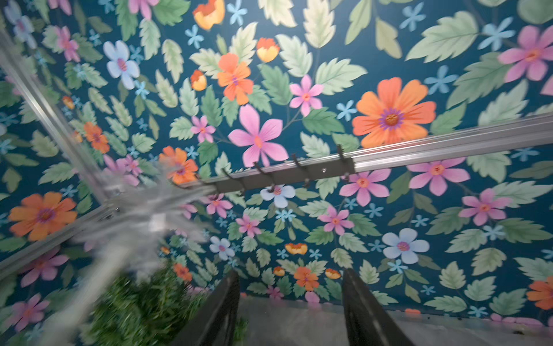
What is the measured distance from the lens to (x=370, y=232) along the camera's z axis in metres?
0.421

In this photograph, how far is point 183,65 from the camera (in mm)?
377

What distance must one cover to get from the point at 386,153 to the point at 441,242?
21.7 centimetres

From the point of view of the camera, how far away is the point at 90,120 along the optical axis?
20.93 inches

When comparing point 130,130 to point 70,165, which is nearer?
point 130,130

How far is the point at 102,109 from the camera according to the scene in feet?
1.639

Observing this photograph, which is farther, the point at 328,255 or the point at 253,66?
the point at 328,255

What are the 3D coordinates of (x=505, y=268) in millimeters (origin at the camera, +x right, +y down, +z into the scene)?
(403, 171, 352)

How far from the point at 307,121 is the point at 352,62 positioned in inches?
4.19

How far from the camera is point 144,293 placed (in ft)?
0.973

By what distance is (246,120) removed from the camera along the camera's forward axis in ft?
1.276

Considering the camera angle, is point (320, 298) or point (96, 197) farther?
point (96, 197)

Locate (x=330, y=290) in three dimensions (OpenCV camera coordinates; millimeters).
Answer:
(124, 313, 533)

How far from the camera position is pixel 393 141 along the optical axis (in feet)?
1.025

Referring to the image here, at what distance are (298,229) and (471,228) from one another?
33.2 cm

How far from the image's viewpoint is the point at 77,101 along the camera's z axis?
0.517 metres

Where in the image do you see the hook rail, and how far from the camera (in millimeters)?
(284, 176), 384 millimeters

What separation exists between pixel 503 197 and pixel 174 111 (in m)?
0.631
